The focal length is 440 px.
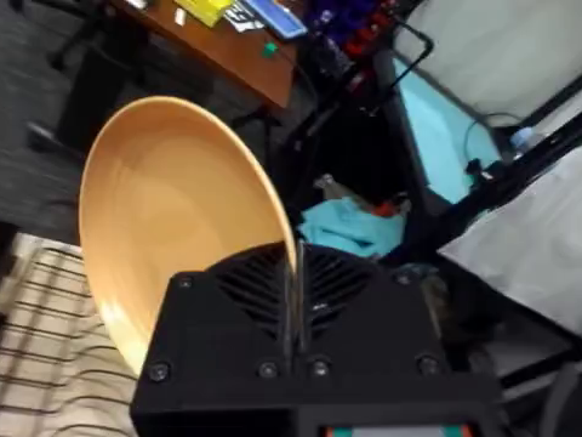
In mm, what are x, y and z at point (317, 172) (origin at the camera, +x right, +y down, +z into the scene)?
(155, -273, 2651)

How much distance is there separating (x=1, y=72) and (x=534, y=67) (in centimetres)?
257.3

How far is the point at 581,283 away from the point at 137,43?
1522mm

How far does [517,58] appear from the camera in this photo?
2372mm

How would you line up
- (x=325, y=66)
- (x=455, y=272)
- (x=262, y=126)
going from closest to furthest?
(x=455, y=272)
(x=262, y=126)
(x=325, y=66)

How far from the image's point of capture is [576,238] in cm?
113.5

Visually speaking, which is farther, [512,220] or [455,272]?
[455,272]

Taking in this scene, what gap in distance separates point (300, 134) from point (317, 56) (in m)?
1.24

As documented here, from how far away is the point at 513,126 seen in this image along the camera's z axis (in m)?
2.62

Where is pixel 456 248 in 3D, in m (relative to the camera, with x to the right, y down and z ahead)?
(0.477, 0.086, 1.283)

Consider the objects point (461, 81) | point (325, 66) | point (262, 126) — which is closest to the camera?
point (461, 81)

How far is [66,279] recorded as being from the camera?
21.96 inches

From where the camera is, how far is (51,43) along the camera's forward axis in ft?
6.88

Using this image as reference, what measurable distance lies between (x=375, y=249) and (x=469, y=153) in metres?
0.65

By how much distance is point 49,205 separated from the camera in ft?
5.21

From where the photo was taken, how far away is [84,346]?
525 millimetres

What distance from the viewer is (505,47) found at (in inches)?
92.49

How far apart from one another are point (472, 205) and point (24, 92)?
1.79m

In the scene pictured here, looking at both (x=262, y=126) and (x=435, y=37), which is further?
(x=262, y=126)

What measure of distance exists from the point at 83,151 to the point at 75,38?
0.70 m

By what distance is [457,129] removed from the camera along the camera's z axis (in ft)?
7.58

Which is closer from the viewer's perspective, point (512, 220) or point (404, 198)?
point (512, 220)

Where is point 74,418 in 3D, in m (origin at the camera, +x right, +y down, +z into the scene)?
(-0.232, 0.214, 0.477)
